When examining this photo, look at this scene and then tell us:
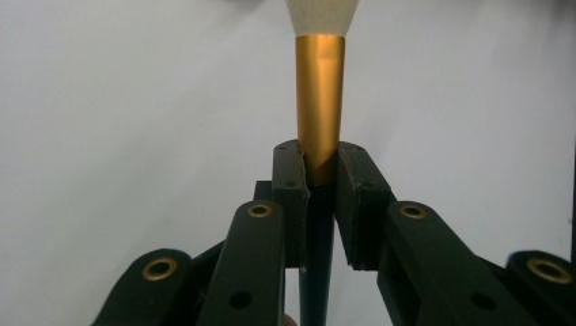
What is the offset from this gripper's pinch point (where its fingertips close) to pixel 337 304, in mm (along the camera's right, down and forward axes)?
(18, 78, 54)

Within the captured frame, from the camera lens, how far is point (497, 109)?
0.253 metres

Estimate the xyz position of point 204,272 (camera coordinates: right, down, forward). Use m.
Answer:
(-0.019, 0.024, 0.065)

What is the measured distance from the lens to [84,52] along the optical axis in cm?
24.8

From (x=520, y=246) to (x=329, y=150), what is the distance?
18.7 centimetres

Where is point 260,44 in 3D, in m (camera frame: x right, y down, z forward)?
(-0.026, -0.109, 0.270)

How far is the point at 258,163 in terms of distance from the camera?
0.207 m

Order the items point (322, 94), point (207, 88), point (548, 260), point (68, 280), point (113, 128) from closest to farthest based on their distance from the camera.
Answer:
point (548, 260) → point (322, 94) → point (68, 280) → point (113, 128) → point (207, 88)

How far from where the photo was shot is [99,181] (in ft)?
0.625

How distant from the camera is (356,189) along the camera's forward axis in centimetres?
7.6

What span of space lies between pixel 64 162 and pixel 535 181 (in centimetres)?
33.7

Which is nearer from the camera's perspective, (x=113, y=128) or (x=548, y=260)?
(x=548, y=260)

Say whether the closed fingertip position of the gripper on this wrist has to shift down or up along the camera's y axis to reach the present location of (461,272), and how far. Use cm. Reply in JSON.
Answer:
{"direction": "down", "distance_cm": 1.8}

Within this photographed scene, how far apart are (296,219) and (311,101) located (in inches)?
1.27

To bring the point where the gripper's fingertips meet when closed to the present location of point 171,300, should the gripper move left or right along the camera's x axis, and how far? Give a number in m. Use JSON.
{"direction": "left", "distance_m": 0.030}

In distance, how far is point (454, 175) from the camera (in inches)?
8.51

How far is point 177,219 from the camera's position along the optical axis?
0.182 m

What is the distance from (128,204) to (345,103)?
0.175 meters

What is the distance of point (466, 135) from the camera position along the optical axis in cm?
23.6

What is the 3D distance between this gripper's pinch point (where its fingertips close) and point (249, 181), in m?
0.096

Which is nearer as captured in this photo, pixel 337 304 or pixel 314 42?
pixel 314 42

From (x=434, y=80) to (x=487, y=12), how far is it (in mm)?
138

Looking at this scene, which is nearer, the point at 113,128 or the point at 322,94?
the point at 322,94

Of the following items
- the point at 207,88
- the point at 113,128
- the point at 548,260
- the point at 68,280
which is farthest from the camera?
the point at 207,88

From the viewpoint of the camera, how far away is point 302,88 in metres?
0.082

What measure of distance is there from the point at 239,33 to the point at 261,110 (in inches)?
3.75

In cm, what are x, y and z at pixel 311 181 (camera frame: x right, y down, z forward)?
(0.7, 0.6, 9.3)
